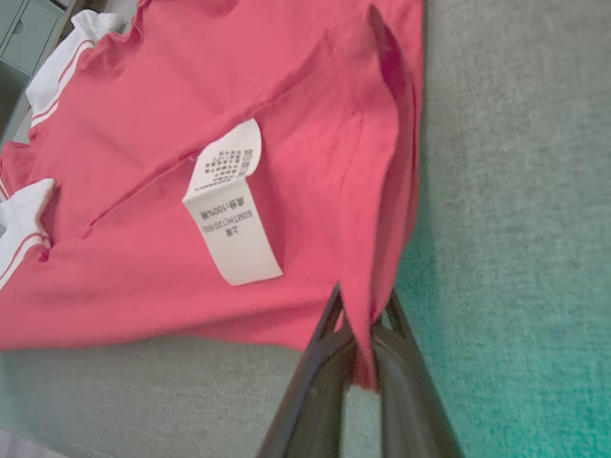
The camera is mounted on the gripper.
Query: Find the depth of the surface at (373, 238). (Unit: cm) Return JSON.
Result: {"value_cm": 8.9}
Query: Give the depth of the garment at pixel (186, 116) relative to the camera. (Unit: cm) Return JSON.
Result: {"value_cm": 18.7}
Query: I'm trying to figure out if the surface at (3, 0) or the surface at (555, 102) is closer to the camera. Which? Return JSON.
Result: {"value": "surface at (555, 102)"}
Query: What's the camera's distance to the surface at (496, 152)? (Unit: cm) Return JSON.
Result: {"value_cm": 9.6}
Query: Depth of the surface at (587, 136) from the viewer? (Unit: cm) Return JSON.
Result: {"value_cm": 8.2}
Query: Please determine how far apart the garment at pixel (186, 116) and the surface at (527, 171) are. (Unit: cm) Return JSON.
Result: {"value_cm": 15.7}
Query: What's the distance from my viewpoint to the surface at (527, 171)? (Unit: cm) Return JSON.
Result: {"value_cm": 8.9}
